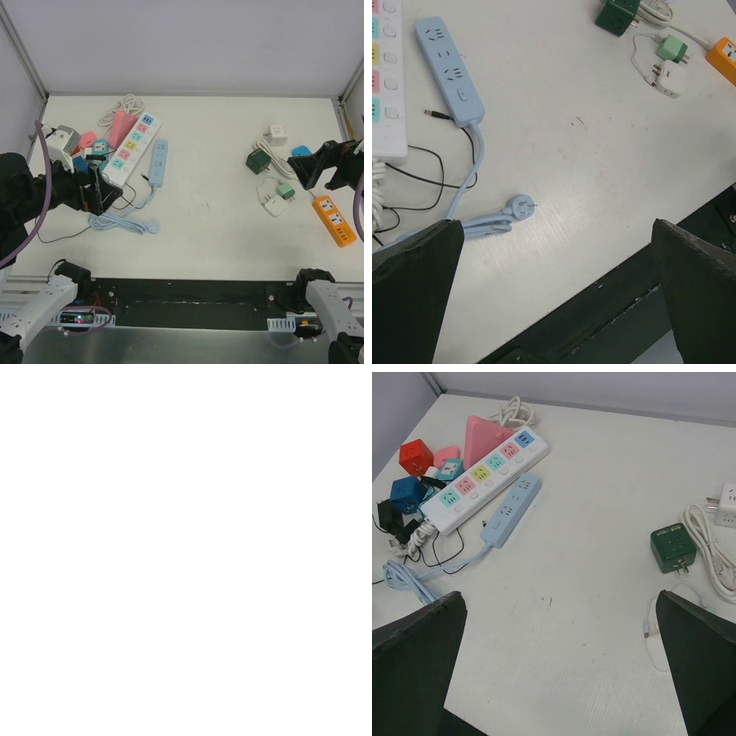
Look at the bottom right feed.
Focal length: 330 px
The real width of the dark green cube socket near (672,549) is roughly 0.063m.
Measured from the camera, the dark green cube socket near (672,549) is 0.509m away.
